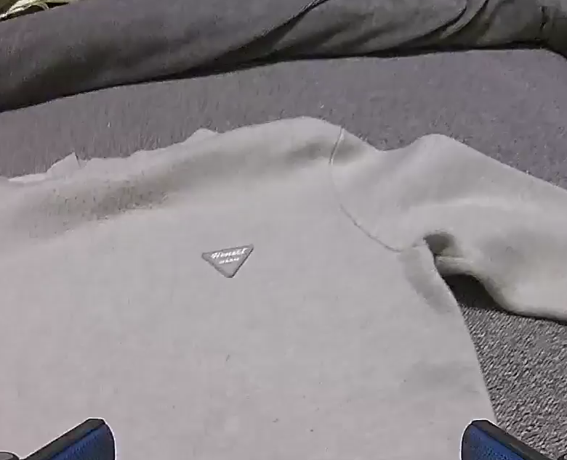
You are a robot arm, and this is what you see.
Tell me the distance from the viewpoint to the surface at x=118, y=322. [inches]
Approx. 15.2 inches.

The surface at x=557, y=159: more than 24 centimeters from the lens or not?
Yes.

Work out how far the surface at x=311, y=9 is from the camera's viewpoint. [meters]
Approx. 0.734 meters.

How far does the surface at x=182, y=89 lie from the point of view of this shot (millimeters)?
Approx. 710 millimeters.

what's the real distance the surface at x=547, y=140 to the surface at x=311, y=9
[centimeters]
Approx. 37.9 centimeters.

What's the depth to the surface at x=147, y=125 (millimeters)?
Approx. 640 millimeters.

